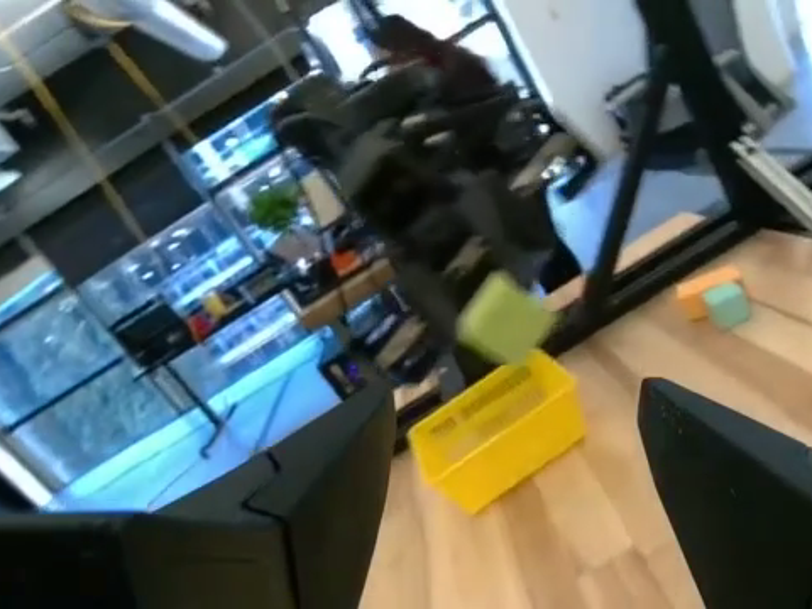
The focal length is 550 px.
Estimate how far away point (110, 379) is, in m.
4.032
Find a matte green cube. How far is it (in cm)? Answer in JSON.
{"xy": [504, 320], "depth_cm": 24.8}
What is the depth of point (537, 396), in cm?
56.4
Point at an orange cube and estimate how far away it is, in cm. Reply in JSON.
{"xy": [723, 276], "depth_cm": 52.8}
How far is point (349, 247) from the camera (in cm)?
198.7
